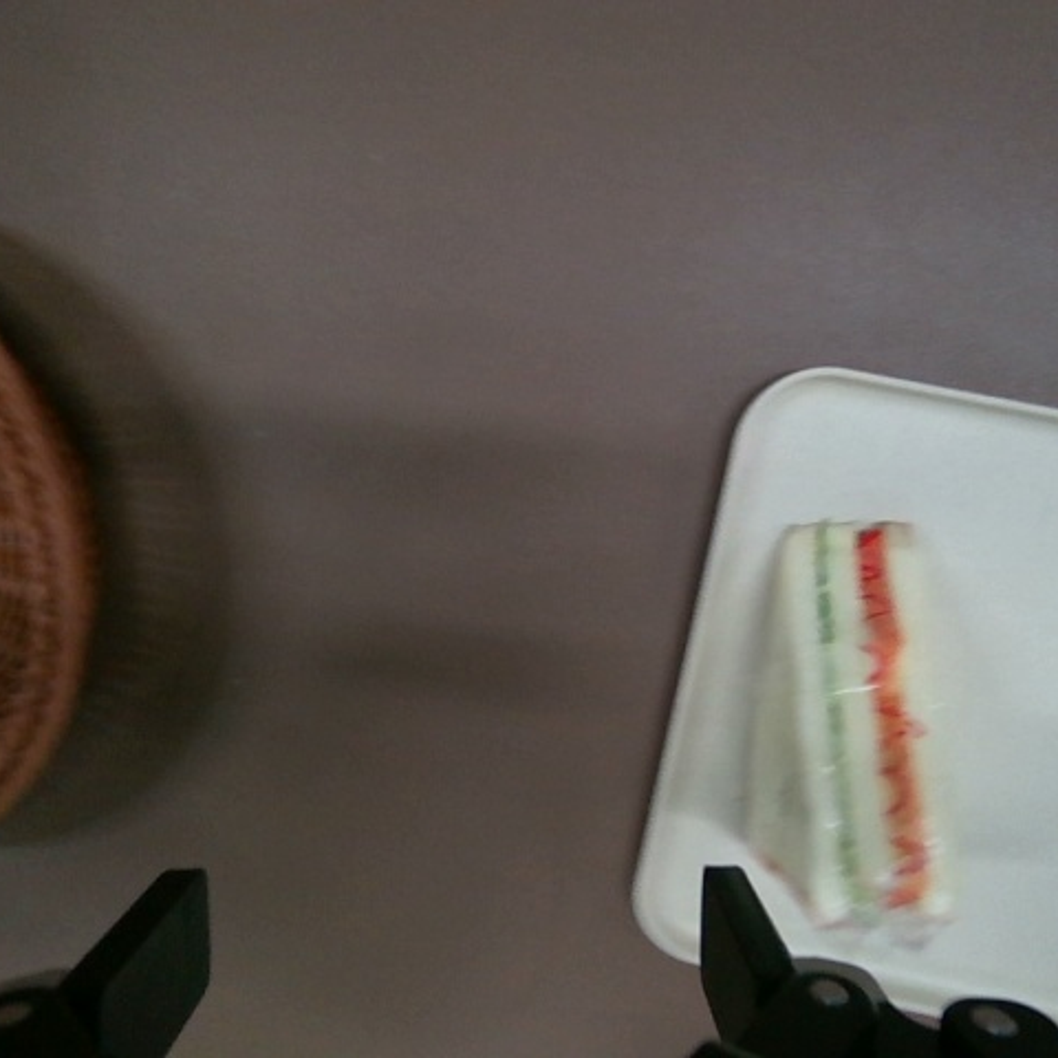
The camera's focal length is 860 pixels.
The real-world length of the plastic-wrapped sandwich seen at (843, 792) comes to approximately 14.9 cm.
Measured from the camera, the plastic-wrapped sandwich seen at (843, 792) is 27.9 cm away.
